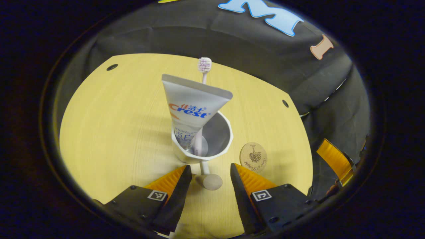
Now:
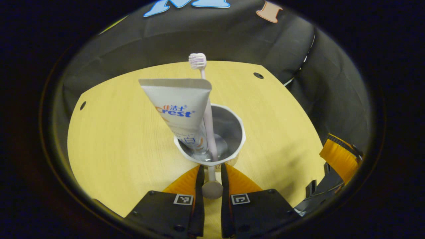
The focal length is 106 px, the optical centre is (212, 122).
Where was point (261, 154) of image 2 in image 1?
[277, 161]
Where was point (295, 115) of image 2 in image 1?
[301, 141]
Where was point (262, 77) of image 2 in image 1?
[287, 106]
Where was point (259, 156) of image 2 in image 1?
[275, 162]
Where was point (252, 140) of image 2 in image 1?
[274, 149]
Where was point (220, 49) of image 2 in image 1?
[265, 70]
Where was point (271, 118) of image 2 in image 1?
[287, 138]
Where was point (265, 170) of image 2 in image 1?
[276, 172]
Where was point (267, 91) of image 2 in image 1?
[288, 117]
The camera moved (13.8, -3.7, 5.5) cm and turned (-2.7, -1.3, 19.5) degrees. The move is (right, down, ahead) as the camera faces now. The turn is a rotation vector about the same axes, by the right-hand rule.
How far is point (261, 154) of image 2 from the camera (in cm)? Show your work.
Same point in image 1: (277, 161)
Lens distortion: too large to triangulate
Depth ~ 23.3 cm
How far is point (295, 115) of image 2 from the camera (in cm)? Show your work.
Same point in image 1: (301, 141)
Lens distortion: too large to triangulate
Depth ~ 33.6 cm
